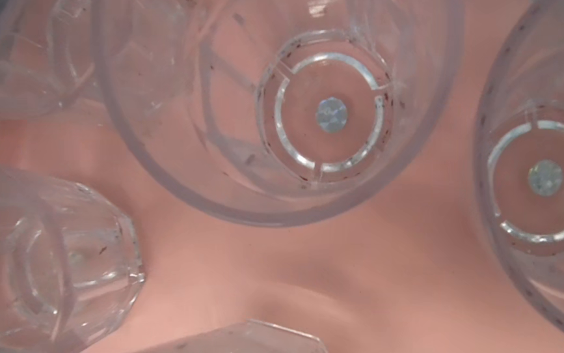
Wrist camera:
In camera coordinates, point (x=514, y=54) has a depth of 9.0 cm.
Point (x=6, y=200) lies at roughly 14.8 cm from the camera.
The distance of point (x=364, y=146) from point (x=163, y=309) is about 11.2 cm.
Measured from the camera, point (x=372, y=334) is 17.7 cm away.
Point (x=278, y=290) is at a depth of 19.0 cm.
Of point (x=521, y=124) and point (x=163, y=309), the one farther from the camera is point (x=163, y=309).
In this image, the depth of point (x=364, y=146) is roughly 18.4 cm.
